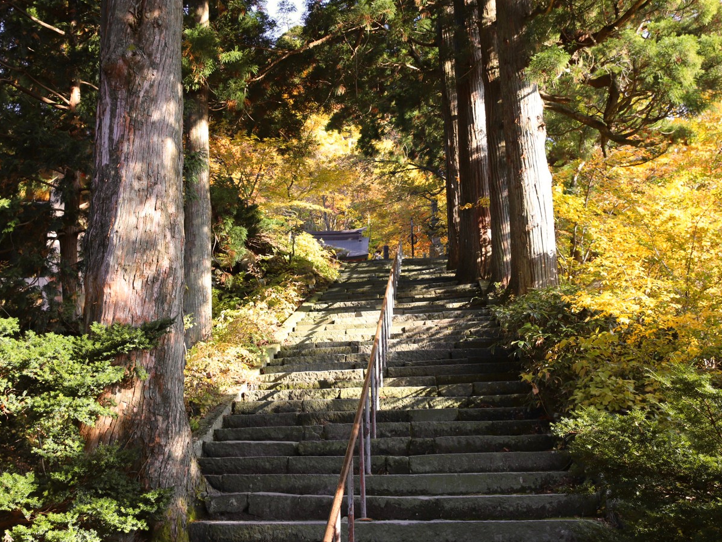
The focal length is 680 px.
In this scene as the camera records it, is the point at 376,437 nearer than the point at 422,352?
Yes

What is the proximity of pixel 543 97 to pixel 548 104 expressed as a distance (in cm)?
108

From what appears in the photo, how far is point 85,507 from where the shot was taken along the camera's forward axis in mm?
5047

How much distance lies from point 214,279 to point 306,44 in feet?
16.1

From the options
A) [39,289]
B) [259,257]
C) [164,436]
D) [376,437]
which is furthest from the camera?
[259,257]

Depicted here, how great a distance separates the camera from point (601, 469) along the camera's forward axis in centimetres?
471

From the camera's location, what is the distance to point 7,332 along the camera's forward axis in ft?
17.6

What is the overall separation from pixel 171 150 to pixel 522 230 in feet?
15.3

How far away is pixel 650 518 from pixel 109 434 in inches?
162

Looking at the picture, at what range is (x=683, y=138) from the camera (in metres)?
10.5

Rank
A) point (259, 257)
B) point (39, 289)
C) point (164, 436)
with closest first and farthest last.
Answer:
1. point (164, 436)
2. point (39, 289)
3. point (259, 257)

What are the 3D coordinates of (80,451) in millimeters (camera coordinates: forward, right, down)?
(5266, -2217, 1419)

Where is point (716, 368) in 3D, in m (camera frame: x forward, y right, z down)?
(6.47, 3.29, 0.90)

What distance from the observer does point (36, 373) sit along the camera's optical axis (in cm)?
500

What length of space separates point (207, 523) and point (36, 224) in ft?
17.1

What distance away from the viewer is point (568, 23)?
9877 millimetres

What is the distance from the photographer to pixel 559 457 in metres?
6.48

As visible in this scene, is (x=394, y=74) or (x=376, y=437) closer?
(x=376, y=437)

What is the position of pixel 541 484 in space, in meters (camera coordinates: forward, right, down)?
(6.16, 1.60, 1.89)

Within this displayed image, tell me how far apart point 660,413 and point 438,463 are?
2.04 meters

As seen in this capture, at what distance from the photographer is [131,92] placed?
20.1 ft

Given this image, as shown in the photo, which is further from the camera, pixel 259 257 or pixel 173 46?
pixel 259 257

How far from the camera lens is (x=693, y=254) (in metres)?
7.19
